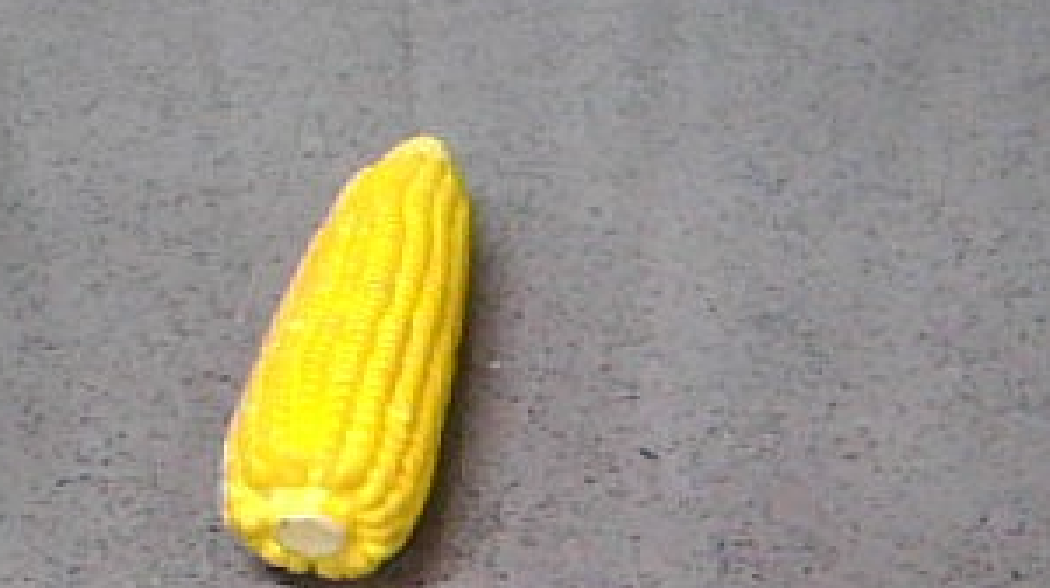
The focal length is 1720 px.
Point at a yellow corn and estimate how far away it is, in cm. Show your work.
Position in the image: (337, 421)
Edges: (272, 324), (448, 382)
Size in pixels = sqrt((448 - 272)**2 + (382 - 324)**2) = 185 px
Actual size ~ 4.7 cm
Distance from the camera = focal length * actual size / size in pixels = 1720 * 4.7 / 185 = 43.7 cm
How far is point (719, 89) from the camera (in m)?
0.626
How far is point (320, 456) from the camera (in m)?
0.400
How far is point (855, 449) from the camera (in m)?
0.469
